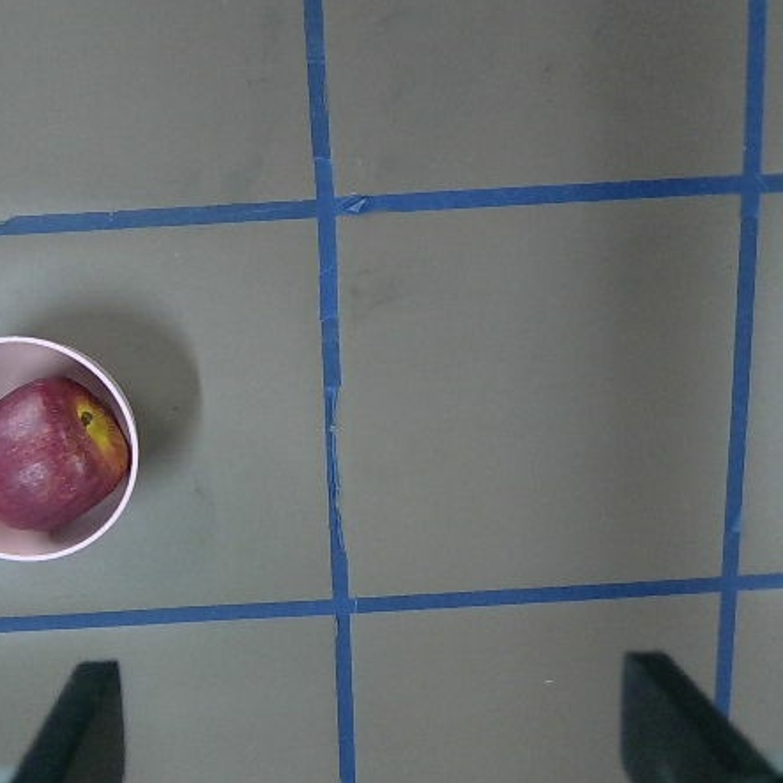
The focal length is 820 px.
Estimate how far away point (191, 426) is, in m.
0.475
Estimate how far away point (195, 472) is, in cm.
48.1
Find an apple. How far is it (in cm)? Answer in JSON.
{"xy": [45, 453], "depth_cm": 42.0}
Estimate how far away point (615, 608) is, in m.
0.499
